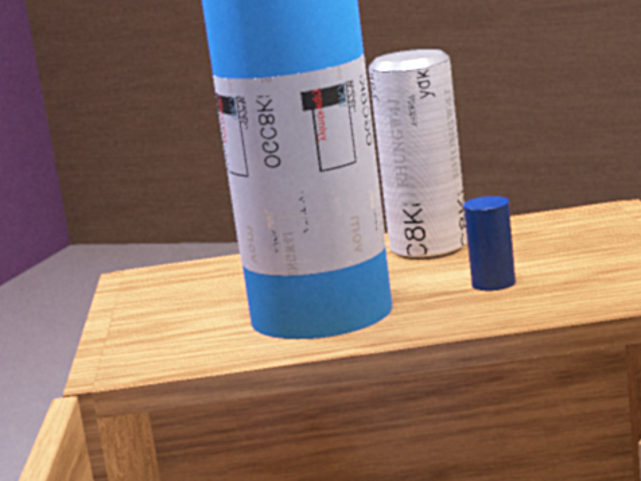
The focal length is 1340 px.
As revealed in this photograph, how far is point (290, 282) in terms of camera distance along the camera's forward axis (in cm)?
77.6

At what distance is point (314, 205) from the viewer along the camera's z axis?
0.761 meters

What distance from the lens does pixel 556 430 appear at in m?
1.022

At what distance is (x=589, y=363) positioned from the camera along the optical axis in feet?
3.308

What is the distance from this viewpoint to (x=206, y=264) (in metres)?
0.958

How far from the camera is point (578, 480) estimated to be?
1034 mm

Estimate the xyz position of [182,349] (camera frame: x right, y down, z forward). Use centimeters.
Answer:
(-8.2, 6.5, 79.4)

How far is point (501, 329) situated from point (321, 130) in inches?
5.97

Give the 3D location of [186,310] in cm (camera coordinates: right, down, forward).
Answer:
(-8.6, 4.5, 86.4)

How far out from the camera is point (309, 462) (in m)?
1.016

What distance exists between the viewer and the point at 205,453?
1.009m

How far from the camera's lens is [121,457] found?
82.7 cm

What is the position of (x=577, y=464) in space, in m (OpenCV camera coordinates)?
(0.196, 0.171, 1.030)
